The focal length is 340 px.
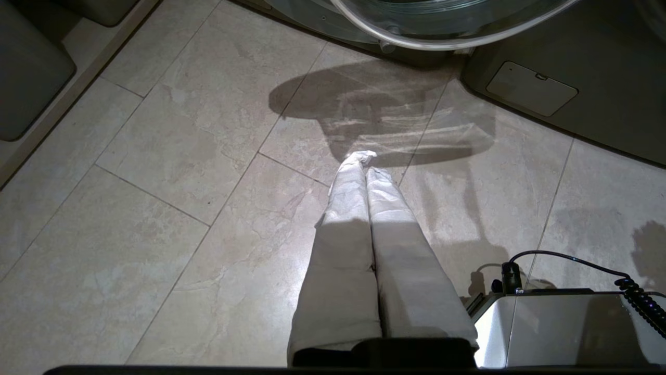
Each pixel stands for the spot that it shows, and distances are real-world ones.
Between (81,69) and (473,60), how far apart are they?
972 mm

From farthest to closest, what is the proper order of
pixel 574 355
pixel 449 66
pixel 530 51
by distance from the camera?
pixel 449 66 > pixel 530 51 > pixel 574 355

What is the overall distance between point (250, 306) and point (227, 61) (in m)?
0.629

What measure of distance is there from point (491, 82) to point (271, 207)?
1.951 feet

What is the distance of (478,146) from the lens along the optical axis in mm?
823

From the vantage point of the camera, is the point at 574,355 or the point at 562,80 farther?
the point at 562,80

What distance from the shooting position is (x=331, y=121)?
0.851 m

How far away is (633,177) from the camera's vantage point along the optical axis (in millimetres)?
792

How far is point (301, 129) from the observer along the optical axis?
0.845 meters

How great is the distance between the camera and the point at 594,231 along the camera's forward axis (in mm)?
758

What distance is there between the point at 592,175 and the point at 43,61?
4.240 feet

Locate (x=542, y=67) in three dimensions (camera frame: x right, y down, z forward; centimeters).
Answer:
(43.2, -25.9, 68.5)

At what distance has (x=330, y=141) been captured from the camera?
83.5 cm

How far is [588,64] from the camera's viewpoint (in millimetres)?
632

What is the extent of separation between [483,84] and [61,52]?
1.008 meters

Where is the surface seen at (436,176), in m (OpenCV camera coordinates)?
(0.249, -0.040, 0.803)

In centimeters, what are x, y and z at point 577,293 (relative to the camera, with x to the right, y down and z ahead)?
(35.2, 14.3, 47.7)

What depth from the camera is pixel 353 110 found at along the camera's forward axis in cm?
85.8

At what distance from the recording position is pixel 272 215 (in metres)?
0.785

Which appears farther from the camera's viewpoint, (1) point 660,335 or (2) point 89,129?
(2) point 89,129

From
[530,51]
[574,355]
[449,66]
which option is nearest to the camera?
[574,355]

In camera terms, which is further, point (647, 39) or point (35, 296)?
point (35, 296)

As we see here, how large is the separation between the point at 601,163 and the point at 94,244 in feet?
3.968
